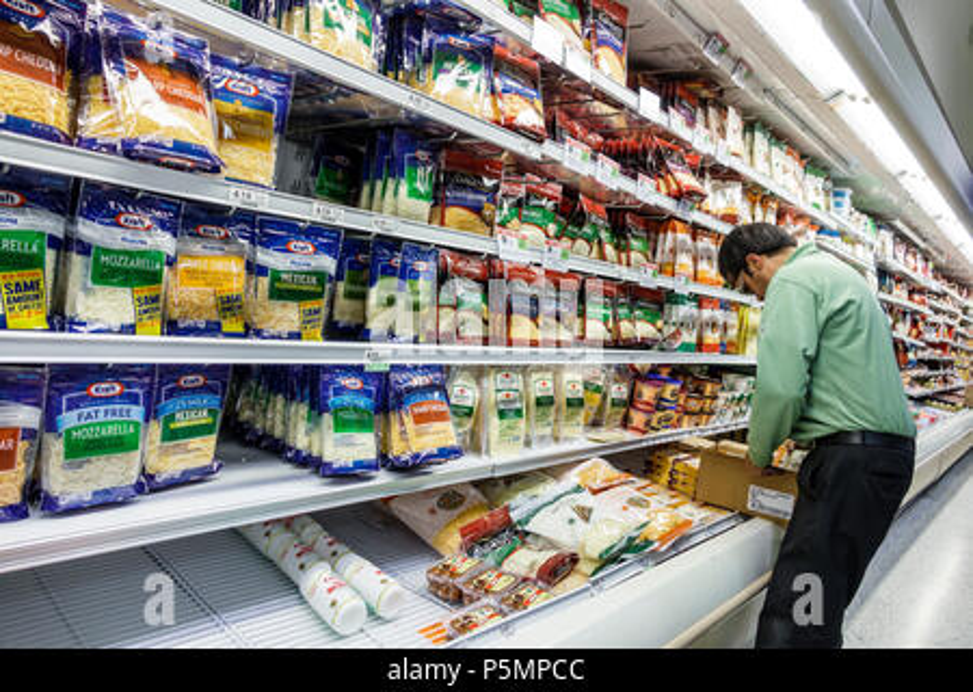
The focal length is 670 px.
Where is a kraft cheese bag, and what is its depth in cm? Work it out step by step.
Pixel: (120, 260)
Edge pixels: (107, 331), (132, 191)
Apparent size = √((132 - 107)² + (331 - 191)²) = 142 px
True size ≈ 25.9 cm
Depth = focal length × true size / apparent size = 670 × 25.9 / 142 = 122.2 cm
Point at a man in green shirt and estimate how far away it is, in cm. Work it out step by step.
Pixel: (827, 418)
Edge pixels: (809, 245), (840, 643)
Apparent size = √((840 - 809)² + (643 - 245)²) = 399 px
True size ≈ 107.1 cm
Depth = focal length × true size / apparent size = 670 × 107.1 / 399 = 179.8 cm
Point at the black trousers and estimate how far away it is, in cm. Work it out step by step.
Pixel: (831, 541)
Edge pixels: (781, 647), (874, 446)
Apparent size = √((874 - 781)² + (647 - 446)²) = 221 px
True size ≈ 59.1 cm
Depth = focal length × true size / apparent size = 670 × 59.1 / 221 = 179.2 cm
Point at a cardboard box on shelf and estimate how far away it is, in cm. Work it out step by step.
Pixel: (744, 485)
Edge pixels: (699, 466), (792, 507)
Apparent size = √((792 - 699)² + (507 - 466)²) = 102 px
True size ≈ 32.7 cm
Depth = focal length × true size / apparent size = 670 × 32.7 / 102 = 214.8 cm
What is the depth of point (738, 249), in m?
2.124
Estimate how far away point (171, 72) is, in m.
1.227
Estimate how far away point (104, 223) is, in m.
1.199
